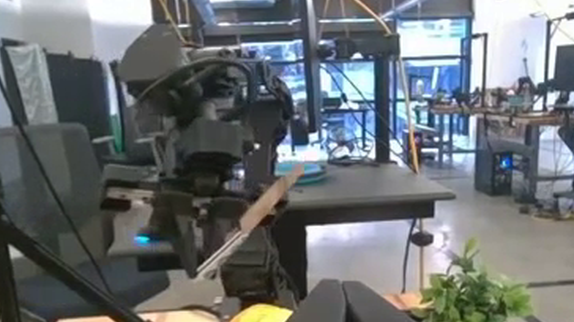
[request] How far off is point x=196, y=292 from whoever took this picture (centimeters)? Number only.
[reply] 274.5
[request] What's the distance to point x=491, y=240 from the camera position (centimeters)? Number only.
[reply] 375.1
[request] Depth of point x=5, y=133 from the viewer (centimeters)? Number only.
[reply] 196.4
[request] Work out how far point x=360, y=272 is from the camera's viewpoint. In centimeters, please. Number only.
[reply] 321.7
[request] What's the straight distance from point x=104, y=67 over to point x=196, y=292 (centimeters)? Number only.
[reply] 361.7
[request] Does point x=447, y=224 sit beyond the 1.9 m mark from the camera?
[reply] Yep.
